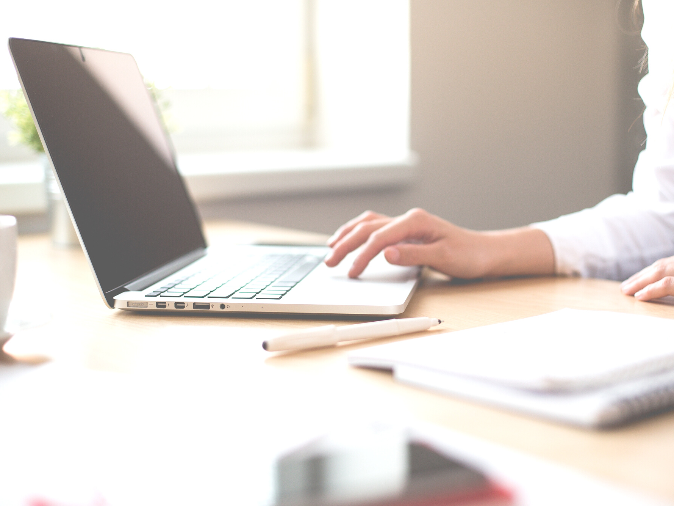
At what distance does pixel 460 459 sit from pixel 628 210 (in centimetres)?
69

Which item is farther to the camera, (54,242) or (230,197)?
(230,197)

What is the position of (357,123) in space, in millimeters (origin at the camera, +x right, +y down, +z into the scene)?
(57, -352, 1825)

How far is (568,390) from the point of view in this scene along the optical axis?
0.37m

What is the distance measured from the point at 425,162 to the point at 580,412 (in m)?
1.41

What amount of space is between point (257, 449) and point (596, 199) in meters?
1.86

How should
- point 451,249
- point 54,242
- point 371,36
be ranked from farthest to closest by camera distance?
point 371,36 > point 54,242 > point 451,249

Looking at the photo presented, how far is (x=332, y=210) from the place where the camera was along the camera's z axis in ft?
5.29

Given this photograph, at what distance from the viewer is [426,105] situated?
5.53 ft

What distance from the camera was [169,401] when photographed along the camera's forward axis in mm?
427

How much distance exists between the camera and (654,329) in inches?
19.8

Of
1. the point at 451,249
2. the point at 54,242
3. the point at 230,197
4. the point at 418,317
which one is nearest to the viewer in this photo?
the point at 418,317

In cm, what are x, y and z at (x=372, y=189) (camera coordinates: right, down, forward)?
(9, -16, 165)

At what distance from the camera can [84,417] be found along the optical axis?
0.41 meters

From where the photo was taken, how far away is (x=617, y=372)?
373 millimetres

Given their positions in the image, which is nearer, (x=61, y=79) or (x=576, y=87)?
(x=61, y=79)

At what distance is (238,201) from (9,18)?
620 millimetres

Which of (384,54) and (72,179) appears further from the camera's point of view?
(384,54)

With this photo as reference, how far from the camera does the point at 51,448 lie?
1.20ft

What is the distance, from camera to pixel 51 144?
0.63m

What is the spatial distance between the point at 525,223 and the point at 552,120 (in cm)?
30

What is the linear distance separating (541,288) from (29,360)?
0.52 m

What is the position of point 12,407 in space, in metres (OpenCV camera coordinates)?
(-0.21, 0.10, 0.43)
